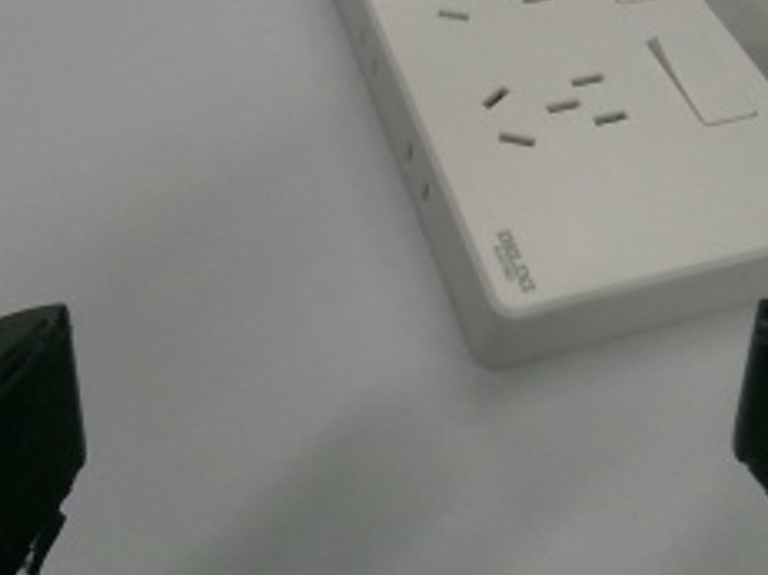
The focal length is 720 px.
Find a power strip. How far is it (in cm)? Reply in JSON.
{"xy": [633, 197], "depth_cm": 15.6}
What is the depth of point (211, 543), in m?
0.15
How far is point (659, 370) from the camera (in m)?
0.16
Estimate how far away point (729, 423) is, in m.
0.15
